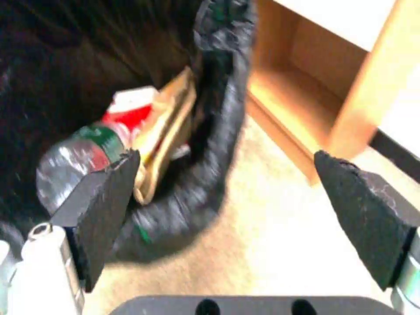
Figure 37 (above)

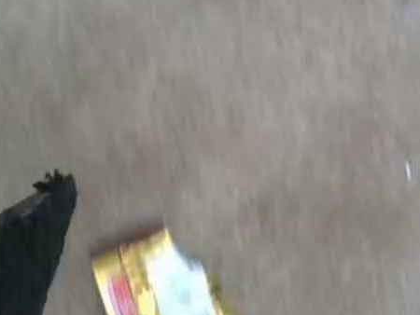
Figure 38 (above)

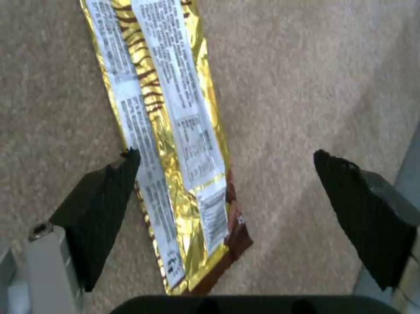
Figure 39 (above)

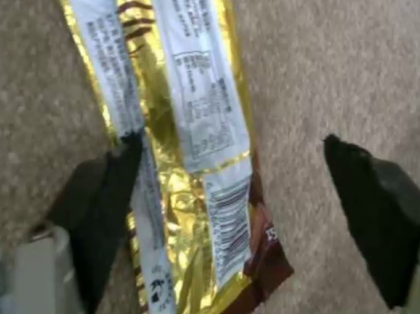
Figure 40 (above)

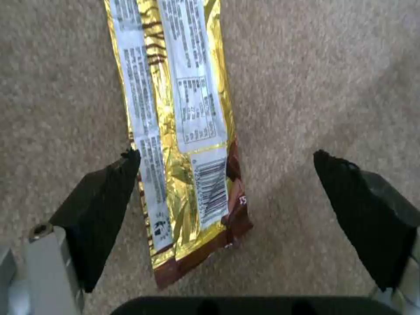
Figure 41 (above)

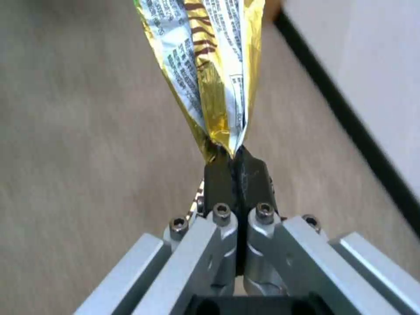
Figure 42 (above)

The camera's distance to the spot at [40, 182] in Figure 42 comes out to 11.5 inches.
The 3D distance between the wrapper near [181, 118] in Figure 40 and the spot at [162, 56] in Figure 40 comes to 0.8 inches.
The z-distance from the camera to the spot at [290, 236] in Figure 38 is 14.7 inches.
